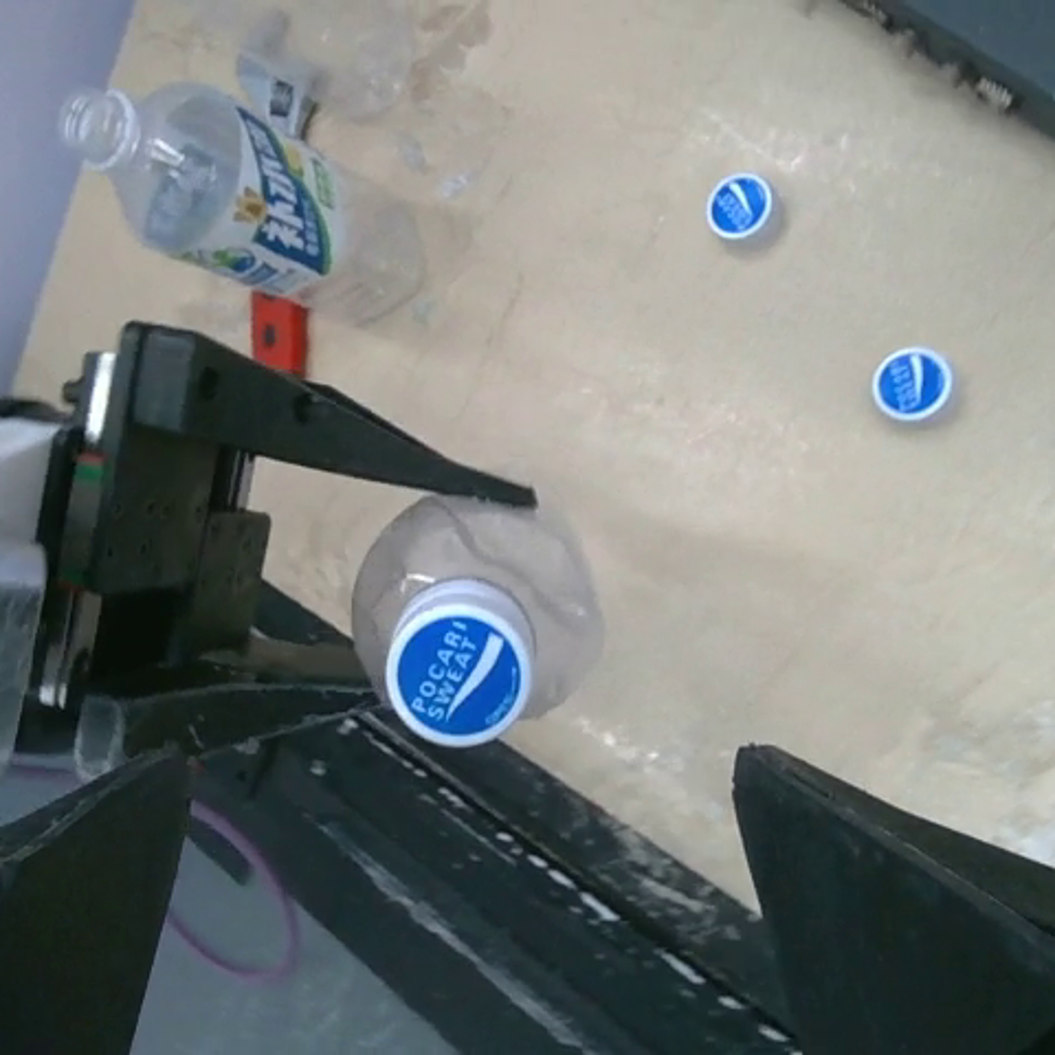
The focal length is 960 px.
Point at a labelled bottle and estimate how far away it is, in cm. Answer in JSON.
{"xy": [475, 614], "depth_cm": 19.3}
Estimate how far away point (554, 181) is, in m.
0.481
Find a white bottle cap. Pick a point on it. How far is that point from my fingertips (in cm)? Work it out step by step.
Where the fingertips would meet: pixel (461, 774), depth ≈ 14.6 cm
White bottle cap: pixel (462, 669), depth ≈ 19.2 cm
Forward = object depth - fingertip depth = 19.2 - 14.6 = 4.6 cm
Right of the fingertips ≈ 0.0 cm
Down from the fingertips ≈ -1.0 cm
Total distance = √(forward² + right² + down²) = √(4.6² + 0.0² + (-1.0)²) = 4.7 cm
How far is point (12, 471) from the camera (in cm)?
17.3
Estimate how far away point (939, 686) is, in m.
0.379
